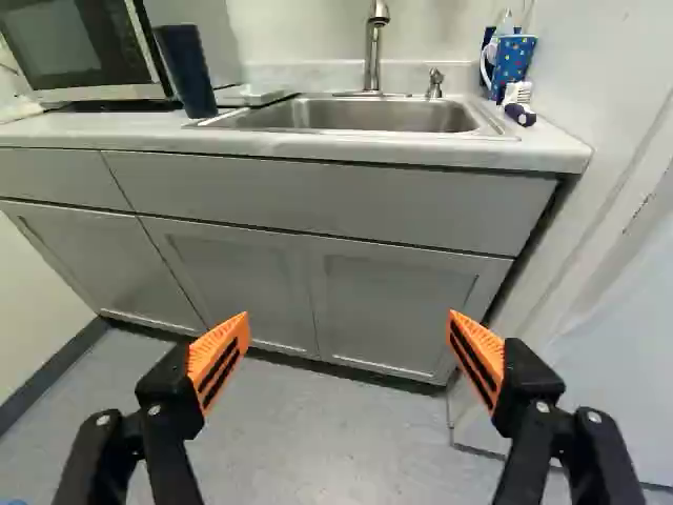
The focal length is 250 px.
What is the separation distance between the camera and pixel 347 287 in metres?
0.654

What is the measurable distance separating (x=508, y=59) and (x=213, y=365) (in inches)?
35.14

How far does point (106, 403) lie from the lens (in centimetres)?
89.4

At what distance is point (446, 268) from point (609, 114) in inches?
13.34

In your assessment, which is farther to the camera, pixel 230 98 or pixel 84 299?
pixel 84 299

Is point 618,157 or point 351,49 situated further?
point 351,49

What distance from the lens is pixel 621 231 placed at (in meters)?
0.297

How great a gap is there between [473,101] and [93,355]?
1.684 m

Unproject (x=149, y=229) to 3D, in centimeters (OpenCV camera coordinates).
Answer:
(-52.8, -9.2, 67.1)

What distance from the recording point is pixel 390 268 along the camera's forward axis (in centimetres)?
58.1

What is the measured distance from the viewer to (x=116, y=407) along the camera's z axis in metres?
0.885

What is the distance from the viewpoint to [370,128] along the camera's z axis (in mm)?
824

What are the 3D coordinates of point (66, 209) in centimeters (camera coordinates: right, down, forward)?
(-79.8, -15.5, 69.6)

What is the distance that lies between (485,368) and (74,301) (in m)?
1.556

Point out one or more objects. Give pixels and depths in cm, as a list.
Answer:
- steel sink [347,116]: 81.9 cm
- tall dark-blue cup [185,71]: 52.0 cm
- white counter [95,129]: 53.1 cm

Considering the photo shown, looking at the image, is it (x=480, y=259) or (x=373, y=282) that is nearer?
(x=480, y=259)

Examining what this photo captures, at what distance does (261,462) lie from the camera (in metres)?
0.767

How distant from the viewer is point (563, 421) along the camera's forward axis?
0.103m
